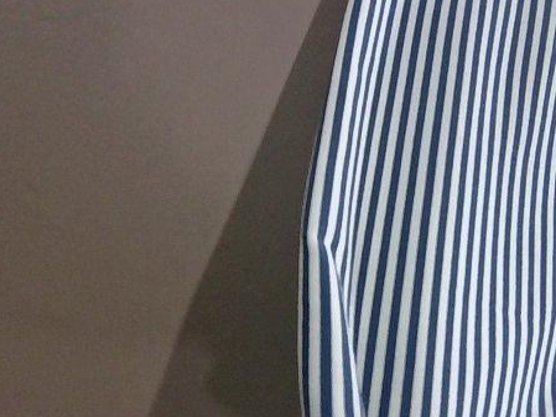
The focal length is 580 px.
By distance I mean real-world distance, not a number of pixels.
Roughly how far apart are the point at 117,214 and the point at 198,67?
0.211 ft

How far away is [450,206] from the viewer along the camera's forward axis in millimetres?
226

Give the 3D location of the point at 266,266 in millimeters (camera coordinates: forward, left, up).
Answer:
(221, 4, -22)

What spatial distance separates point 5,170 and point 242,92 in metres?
0.091

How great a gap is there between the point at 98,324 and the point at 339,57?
135 millimetres

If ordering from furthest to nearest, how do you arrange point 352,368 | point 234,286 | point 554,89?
point 554,89 → point 234,286 → point 352,368

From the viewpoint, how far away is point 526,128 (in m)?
0.239

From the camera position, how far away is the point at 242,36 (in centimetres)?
22.8

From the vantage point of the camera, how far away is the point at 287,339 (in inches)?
8.65

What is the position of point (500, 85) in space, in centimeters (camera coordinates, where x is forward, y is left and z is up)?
(23.8, -9.4, 5.2)

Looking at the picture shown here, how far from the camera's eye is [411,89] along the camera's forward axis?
228 millimetres

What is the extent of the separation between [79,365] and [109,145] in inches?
3.19

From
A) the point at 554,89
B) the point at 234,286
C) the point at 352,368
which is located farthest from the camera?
the point at 554,89

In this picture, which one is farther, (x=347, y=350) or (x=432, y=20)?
(x=432, y=20)

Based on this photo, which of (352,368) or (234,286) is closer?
(352,368)

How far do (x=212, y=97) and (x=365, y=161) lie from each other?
6.4 centimetres

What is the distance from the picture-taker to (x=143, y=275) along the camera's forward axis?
218 millimetres

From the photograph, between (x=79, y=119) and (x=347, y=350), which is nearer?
(x=347, y=350)

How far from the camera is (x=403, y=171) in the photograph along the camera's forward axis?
0.225 metres

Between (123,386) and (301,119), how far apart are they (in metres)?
0.120

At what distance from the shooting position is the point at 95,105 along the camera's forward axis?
22.1cm

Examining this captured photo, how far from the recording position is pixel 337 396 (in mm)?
159

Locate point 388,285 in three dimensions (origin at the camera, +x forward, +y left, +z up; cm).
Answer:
(21.9, -4.2, -3.0)
